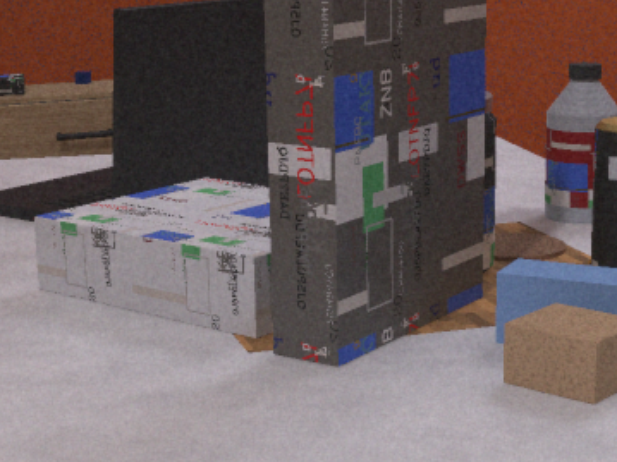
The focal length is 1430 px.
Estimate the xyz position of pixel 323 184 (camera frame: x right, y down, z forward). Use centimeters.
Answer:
(1.0, -2.9, 90.5)

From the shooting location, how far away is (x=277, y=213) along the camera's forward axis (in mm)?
931

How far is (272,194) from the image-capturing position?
3.054ft

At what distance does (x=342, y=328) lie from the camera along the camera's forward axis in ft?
3.038

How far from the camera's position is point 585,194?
1.317m

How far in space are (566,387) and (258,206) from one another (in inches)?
14.16

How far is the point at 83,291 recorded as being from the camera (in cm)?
109.9

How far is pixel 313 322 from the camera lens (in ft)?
3.056

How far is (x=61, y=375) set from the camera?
926mm

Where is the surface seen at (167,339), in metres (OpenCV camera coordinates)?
(-0.098, 0.075, 0.998)

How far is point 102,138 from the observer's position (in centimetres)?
244.6

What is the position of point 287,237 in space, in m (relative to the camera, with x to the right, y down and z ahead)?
(-0.013, 0.004, 0.930)

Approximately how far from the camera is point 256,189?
3.960 feet

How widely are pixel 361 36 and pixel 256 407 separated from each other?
0.794 feet

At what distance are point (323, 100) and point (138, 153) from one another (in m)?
0.443
